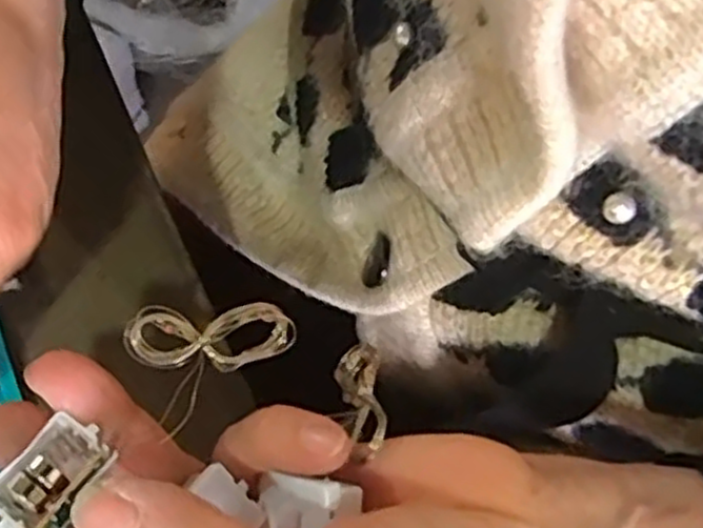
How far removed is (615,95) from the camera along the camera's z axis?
0.528 feet

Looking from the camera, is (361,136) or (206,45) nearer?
(361,136)

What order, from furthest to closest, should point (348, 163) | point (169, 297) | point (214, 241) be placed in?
point (214, 241) → point (348, 163) → point (169, 297)

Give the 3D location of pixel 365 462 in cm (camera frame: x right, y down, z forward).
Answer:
(0.3, 4.9, 19.8)

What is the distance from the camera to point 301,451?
0.189 meters

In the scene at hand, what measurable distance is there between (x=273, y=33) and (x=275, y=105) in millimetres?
49

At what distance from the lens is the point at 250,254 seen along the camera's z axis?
0.347 m

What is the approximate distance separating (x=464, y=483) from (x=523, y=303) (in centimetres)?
10.7

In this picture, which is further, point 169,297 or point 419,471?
point 169,297

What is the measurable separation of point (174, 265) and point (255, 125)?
0.135m

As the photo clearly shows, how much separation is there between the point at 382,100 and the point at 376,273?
0.262 ft

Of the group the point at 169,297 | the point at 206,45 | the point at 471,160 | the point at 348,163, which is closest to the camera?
the point at 471,160

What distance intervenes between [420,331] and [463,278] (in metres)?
0.026

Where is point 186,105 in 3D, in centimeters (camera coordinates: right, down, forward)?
(-8.7, -8.3, 42.2)

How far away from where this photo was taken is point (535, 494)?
18.8cm

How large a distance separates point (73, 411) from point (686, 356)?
0.201 metres

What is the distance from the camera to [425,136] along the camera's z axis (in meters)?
0.222

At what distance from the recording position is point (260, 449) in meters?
0.193

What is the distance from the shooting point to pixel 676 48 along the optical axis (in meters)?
0.148

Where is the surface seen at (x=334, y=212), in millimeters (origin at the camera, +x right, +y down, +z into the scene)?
(-7, -20, 315)

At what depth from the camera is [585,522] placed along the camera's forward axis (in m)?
0.188

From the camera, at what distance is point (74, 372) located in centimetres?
18.2
